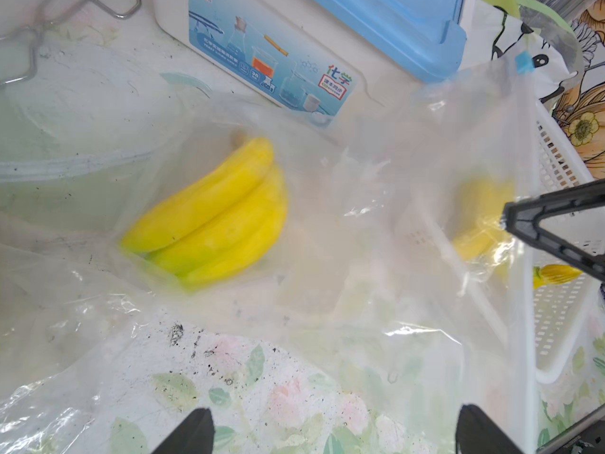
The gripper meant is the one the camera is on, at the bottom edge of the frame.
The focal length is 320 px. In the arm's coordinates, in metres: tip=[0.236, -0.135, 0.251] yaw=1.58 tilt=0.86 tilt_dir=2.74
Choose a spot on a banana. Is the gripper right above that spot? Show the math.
Banana: pixel (218, 224)
Where the gripper would land: (231, 374)
Offset right in the picture: about -0.030 m
Offset up in the picture: about 0.122 m
Picture right, in the arm's axes = (cos(yaw), sin(yaw)) = (cos(1.58), sin(1.58)) = (-0.009, 1.000)
Picture up, in the arm's axes = (-sin(yaw), cos(yaw)) = (-1.000, -0.009)
Move = offset right * picture right + offset up * picture up = -0.030 * (-0.009, 1.000) + 0.122 * (-1.000, -0.009) = (-0.122, -0.031) m
Goal = tip + move = (0.236, -0.135) + (-0.122, -0.031) = (0.114, -0.166) m
Length of the move = sqrt((-0.122)^2 + (-0.031)^2) = 0.126 m
Lined up (within 0.02 m)? 0.126 >= 0.02, so no
